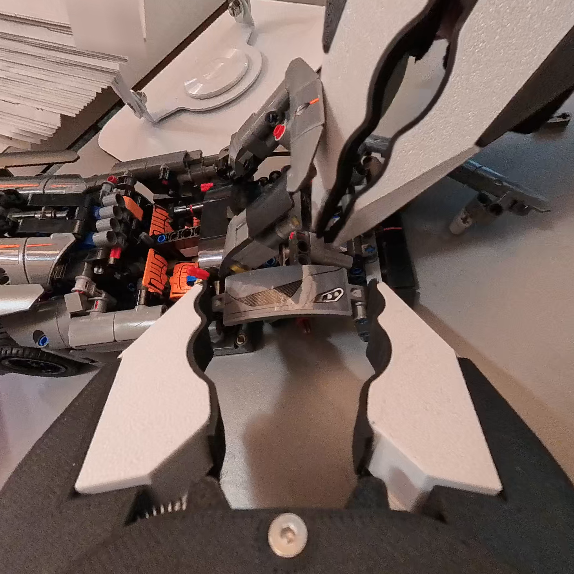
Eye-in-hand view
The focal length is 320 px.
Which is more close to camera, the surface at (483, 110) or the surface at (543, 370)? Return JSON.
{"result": "surface at (483, 110)"}

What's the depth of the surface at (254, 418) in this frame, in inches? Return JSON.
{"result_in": 6.2}

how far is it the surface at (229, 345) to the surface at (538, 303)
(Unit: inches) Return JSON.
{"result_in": 5.8}

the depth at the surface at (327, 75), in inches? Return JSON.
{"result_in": 4.7}

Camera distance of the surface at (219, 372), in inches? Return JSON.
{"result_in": 6.9}

